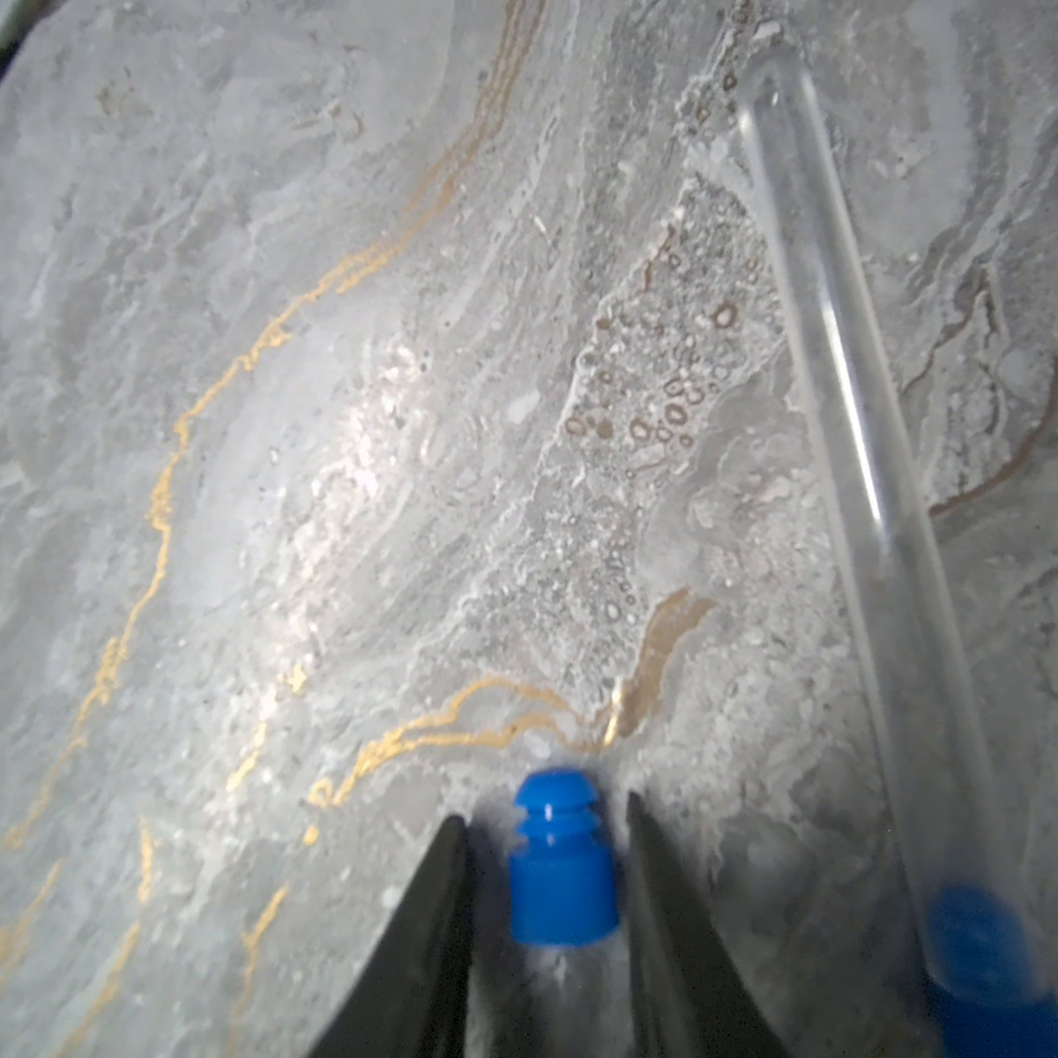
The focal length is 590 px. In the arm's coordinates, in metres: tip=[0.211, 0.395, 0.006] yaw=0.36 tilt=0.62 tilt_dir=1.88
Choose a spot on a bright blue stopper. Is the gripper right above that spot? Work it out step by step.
Bright blue stopper: at (562, 880)
Spot straight below the gripper: (561, 856)
Gap right in the picture ≈ 0.000 m
Gap up in the picture ≈ 0.000 m
Picture right, in the arm's axes = (cos(yaw), sin(yaw)) = (cos(0.36), sin(0.36)) = (0.936, 0.352)
Picture up, in the arm's axes = (-sin(yaw), cos(yaw)) = (-0.352, 0.936)
Move = gap right × picture right + gap up × picture up = 0.000 × (0.936, 0.352) + 0.000 × (-0.352, 0.936) = (0.000, 0.000) m
Target = tip + move = (0.211, 0.395) + (0.000, 0.000) = (0.211, 0.395) m
Distance to move = √(0.000² + 0.000²) = 0.000 m
Lined up (within 0.02 m)? 0.000 < 0.02, so yes
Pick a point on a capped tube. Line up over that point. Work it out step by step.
Capped tube: at (863, 459)
Spot straight below the gripper: (561, 856)
Gap right in the picture ≈ 0.053 m
Gap up in the picture ≈ 0.062 m
Picture right, in the arm's axes = (cos(yaw), sin(yaw)) = (cos(0.36), sin(0.36)) = (0.936, 0.352)
Picture up, in the arm's axes = (-sin(yaw), cos(yaw)) = (-0.352, 0.936)
Move = gap right × picture right + gap up × picture up = 0.053 × (0.936, 0.352) + 0.062 × (-0.352, 0.936) = (0.028, 0.077) m
Target = tip + move = (0.211, 0.395) + (0.028, 0.077) = (0.239, 0.472) m
Distance to move = √(0.028² + 0.077²) = 0.082 m
Lined up before the move (within 0.02 m)? 0.082 ≥ 0.02, so no
